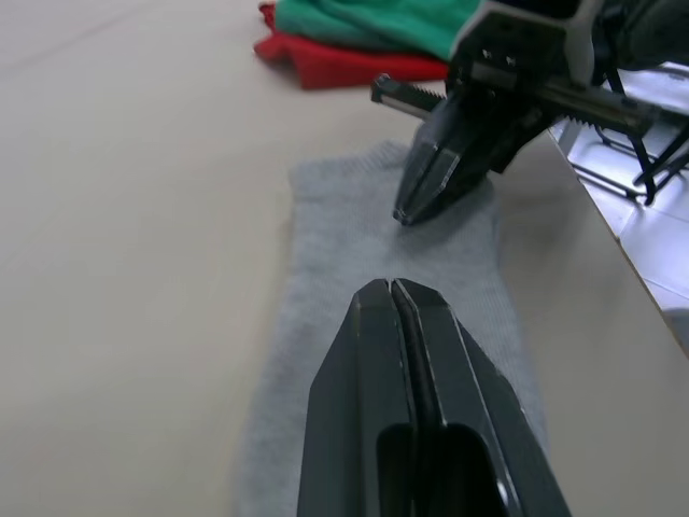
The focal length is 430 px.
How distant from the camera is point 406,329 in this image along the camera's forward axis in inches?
2.87

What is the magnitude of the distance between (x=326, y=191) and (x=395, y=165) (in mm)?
38

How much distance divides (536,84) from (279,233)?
0.121 metres

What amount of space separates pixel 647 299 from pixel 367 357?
0.533 ft

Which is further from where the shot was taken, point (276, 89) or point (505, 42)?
point (276, 89)

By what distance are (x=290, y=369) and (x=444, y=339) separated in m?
0.073

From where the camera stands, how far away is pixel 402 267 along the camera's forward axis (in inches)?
6.28

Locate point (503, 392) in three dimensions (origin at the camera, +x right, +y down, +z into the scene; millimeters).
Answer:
(24, 20, 63)

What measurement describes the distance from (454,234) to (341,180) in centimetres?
5.9

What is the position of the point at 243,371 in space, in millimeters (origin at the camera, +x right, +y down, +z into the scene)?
(-31, 34, 131)

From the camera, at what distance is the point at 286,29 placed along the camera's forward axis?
37.4cm

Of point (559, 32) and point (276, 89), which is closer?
point (559, 32)

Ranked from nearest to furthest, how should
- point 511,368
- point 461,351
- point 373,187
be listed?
point 461,351 → point 511,368 → point 373,187

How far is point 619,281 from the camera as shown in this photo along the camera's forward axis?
0.593ft

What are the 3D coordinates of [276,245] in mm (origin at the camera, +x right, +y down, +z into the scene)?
(-28, -6, 178)

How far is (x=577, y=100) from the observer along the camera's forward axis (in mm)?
170

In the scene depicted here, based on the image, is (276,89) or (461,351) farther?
(276,89)

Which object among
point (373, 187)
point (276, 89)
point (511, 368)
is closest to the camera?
point (511, 368)

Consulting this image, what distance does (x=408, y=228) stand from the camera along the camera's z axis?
17.8 cm

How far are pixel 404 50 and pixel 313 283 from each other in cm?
27.4

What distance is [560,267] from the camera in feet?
0.602

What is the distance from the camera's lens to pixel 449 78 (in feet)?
0.624

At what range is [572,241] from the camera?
0.199m
